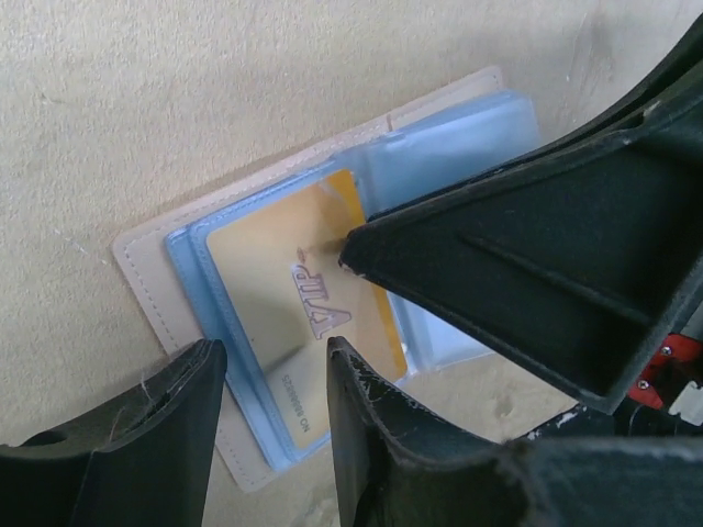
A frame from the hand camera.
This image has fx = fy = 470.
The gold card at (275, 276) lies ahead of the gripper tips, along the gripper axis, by 21 millimetres.
